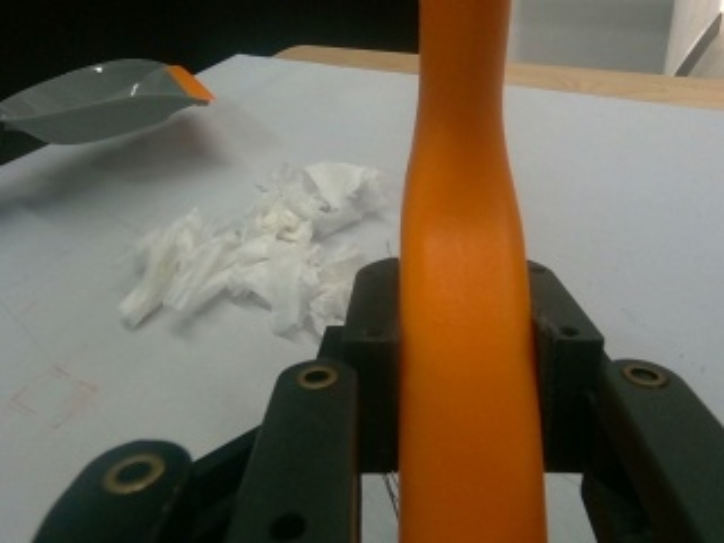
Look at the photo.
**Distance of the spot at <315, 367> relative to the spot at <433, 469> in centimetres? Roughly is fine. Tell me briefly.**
Around 2 centimetres, point to point.

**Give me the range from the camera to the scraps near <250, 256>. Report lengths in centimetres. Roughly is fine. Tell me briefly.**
Around 29 centimetres.

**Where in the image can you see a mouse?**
I don't see a mouse.

